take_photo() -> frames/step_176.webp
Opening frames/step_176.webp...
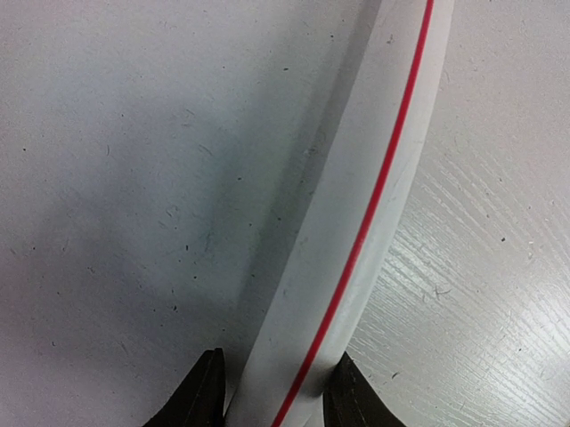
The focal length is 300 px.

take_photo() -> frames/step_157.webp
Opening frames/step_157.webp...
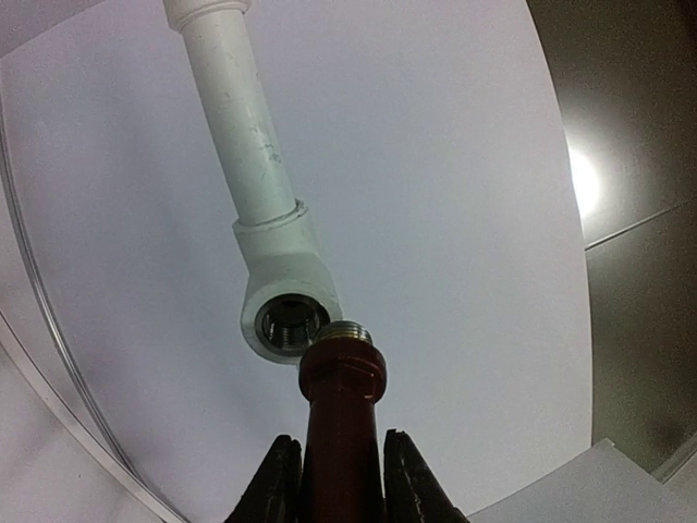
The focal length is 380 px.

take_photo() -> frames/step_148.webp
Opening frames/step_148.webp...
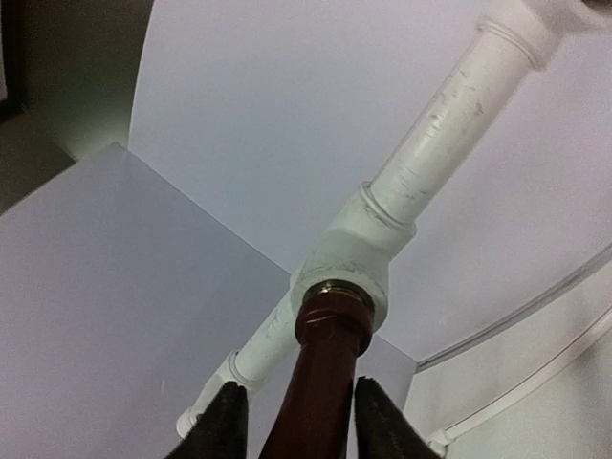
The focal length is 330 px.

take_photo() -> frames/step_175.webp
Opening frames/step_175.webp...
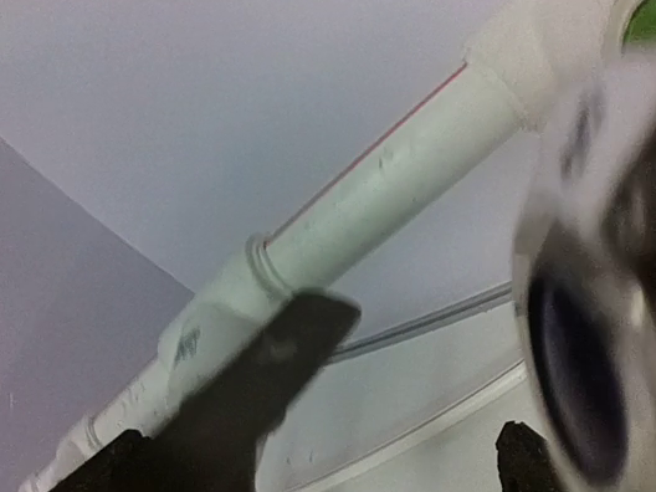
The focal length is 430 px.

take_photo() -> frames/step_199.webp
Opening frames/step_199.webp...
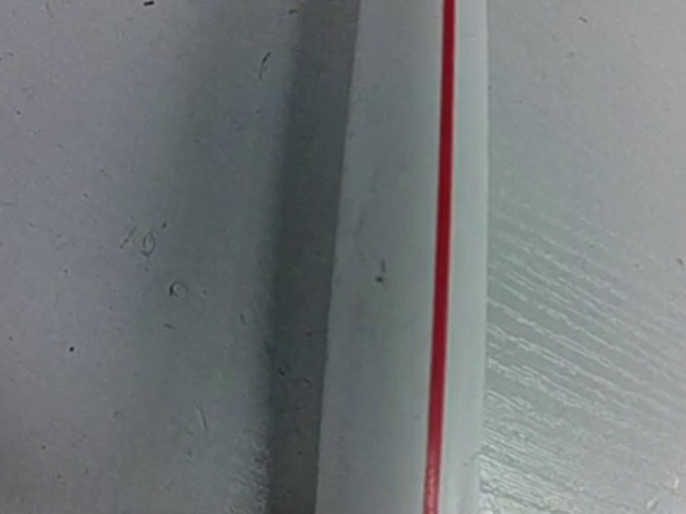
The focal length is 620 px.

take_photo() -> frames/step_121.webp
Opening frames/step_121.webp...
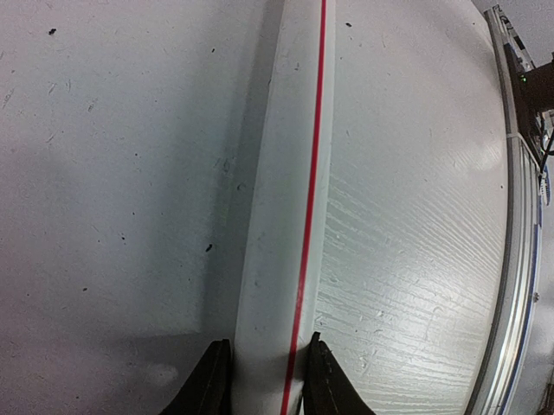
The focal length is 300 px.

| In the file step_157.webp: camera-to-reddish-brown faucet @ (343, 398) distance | 9.7 cm |
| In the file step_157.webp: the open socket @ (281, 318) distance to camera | 14.3 cm |
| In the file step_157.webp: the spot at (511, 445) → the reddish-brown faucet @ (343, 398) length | 75.9 cm |
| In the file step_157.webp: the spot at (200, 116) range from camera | 47.5 cm |
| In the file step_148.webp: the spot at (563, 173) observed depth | 37.7 cm |
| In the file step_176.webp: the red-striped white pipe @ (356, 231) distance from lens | 8.2 cm |
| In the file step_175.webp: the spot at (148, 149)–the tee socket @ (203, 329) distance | 53.3 cm |
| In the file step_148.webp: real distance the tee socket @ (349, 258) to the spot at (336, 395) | 5.5 cm |
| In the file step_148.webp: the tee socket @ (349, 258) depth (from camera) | 12.3 cm |
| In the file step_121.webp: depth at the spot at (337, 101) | 13.5 cm |
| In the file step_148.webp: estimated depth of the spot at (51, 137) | 115.4 cm |
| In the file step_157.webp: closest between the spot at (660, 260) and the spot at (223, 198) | The spot at (223, 198) |
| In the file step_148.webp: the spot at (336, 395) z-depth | 8.1 cm |
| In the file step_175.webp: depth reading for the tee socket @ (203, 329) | 13.3 cm |
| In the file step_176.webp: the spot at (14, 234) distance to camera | 8.7 cm |
